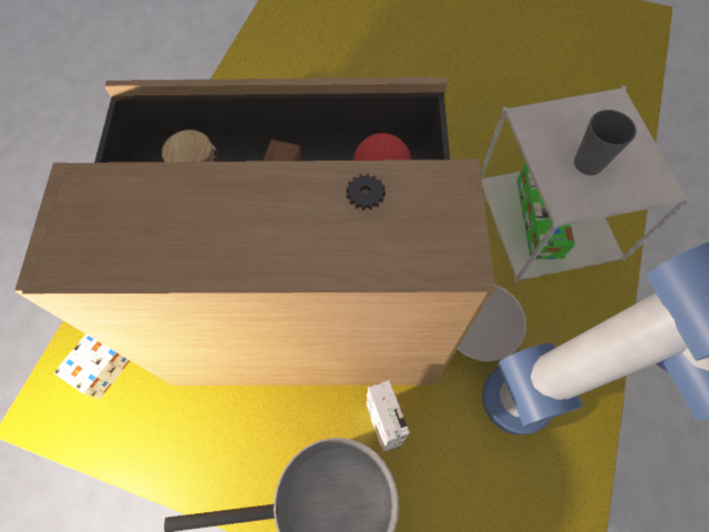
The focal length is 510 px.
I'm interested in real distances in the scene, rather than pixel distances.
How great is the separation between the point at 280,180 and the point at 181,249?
14.4 centimetres

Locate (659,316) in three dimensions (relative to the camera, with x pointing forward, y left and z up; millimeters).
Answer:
(610, -366, -60)

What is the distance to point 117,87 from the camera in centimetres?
71.4

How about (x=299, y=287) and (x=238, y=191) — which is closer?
(x=299, y=287)

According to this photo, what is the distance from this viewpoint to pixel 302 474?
937mm

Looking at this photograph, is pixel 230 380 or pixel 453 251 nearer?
pixel 453 251

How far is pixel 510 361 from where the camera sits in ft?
2.781

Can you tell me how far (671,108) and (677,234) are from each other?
1.961 feet

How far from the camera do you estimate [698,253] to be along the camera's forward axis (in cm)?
56.3

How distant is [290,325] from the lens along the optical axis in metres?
0.663

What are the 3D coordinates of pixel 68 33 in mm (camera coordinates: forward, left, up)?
(2310, 1299, 1052)

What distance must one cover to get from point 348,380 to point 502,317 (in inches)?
13.53

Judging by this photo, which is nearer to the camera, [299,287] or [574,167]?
[299,287]

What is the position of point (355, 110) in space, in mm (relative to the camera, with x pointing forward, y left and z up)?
(745, -1, 228)

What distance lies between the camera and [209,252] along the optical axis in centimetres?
58.1

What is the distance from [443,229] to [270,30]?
1.088 m

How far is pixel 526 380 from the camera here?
82.3 centimetres

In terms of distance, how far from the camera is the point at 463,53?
4.507 feet

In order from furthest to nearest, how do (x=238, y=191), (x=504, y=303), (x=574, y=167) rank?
(x=504, y=303) > (x=574, y=167) > (x=238, y=191)

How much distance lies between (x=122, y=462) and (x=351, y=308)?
25.17 inches

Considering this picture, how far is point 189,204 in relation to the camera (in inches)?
23.94

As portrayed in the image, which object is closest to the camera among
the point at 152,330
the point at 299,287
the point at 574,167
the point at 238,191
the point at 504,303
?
the point at 299,287

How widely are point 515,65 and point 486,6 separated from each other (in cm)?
23.5
